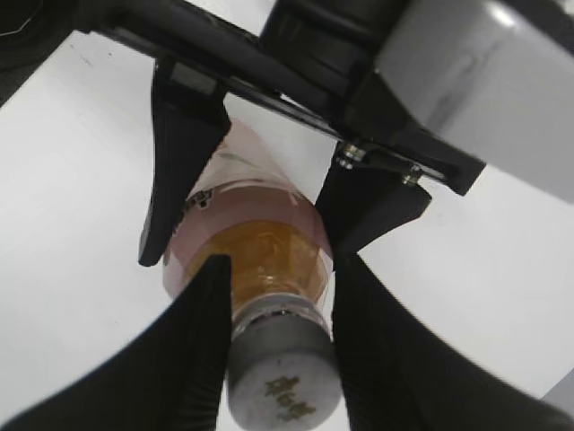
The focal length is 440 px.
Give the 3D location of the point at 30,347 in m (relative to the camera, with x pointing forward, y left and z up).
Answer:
(0.325, 0.189, -0.108)

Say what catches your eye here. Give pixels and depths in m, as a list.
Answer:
- cap [282, 382]: 0.098 m

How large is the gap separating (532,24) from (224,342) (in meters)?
0.086

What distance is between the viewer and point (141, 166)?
30.1 centimetres

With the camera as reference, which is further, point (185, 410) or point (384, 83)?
point (384, 83)

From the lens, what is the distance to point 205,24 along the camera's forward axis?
0.381 ft

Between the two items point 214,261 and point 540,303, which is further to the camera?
point 540,303

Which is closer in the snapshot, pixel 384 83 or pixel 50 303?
pixel 384 83

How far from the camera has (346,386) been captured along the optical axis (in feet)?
0.337

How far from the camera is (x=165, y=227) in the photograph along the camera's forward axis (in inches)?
5.74

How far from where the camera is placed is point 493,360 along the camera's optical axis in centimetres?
42.6

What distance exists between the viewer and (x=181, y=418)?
2.48 inches

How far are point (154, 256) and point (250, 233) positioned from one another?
0.044m

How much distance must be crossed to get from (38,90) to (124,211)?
92mm

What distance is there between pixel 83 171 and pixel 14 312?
117 millimetres

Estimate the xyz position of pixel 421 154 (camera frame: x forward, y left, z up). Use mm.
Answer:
(155, -47, 16)

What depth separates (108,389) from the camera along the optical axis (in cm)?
6.5

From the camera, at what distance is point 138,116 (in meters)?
0.291
